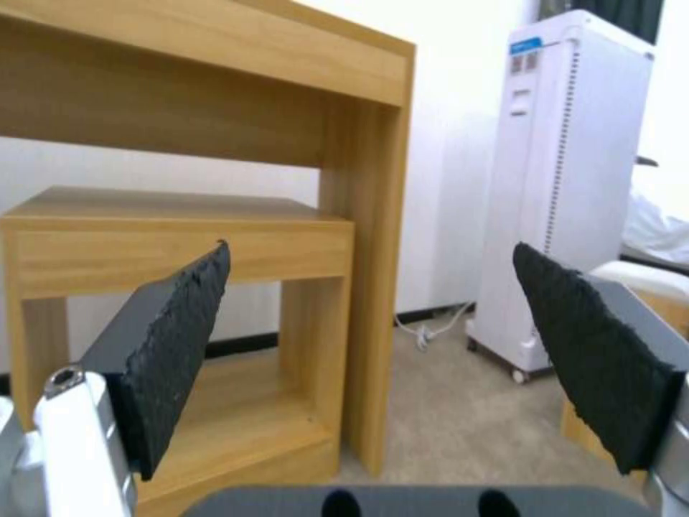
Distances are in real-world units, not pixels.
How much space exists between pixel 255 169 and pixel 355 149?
57.0 cm

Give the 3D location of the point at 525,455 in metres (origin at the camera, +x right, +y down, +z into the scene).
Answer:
(0.541, 0.445, 1.033)

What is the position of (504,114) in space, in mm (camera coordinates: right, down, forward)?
(656, -434, 1416)

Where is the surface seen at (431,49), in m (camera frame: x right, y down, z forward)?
(0.414, -0.731, 1.639)

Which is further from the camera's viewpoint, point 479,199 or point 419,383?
point 479,199

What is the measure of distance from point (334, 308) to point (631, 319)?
765 millimetres

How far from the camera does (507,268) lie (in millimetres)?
1417

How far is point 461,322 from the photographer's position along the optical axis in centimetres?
193.4

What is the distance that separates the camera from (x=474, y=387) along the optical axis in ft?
4.421

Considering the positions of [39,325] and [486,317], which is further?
[486,317]

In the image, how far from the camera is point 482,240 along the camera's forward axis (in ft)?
6.674

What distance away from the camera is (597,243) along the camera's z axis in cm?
142.0

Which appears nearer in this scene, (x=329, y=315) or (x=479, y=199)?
(x=329, y=315)

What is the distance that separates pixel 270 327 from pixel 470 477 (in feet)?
2.888

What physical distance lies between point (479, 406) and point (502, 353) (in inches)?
11.49

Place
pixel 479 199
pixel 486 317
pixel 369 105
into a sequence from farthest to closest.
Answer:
pixel 479 199, pixel 486 317, pixel 369 105

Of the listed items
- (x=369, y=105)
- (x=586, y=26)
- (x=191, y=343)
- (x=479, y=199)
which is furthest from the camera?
(x=479, y=199)

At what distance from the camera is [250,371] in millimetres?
1067

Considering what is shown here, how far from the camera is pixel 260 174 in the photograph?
1352 mm

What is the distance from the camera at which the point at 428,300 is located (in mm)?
1906

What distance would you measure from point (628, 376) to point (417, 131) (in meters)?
1.682

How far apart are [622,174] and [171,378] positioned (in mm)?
1792

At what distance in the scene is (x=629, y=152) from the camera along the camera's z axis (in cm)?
140.2
